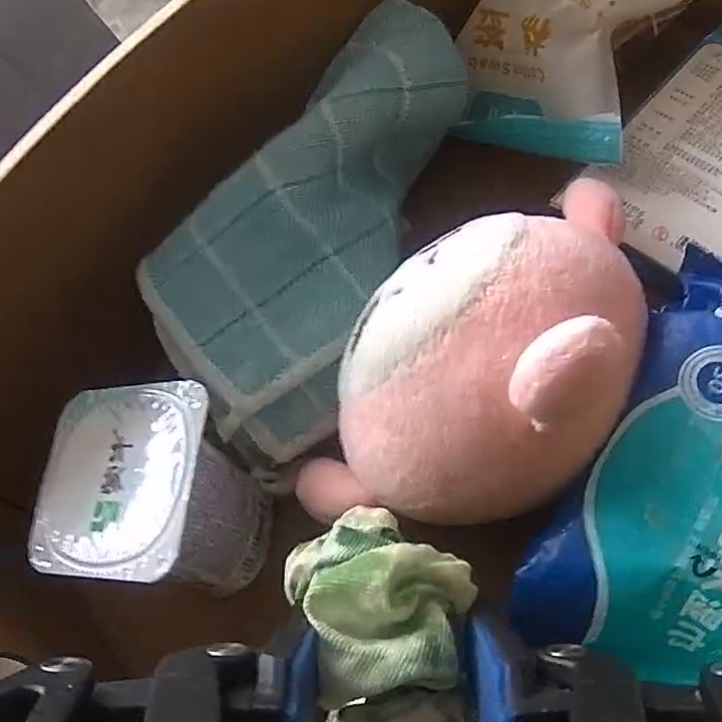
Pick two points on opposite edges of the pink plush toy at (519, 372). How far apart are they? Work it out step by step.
Physical size ≈ 7.4 cm
Opposite edges: (362, 314), (621, 410)
Size in pixels = √((621 - 362)² + (410 - 314)²) = 276 px
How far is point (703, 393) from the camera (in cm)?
18.4
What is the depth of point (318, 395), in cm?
23.6
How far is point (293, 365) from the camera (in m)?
0.237
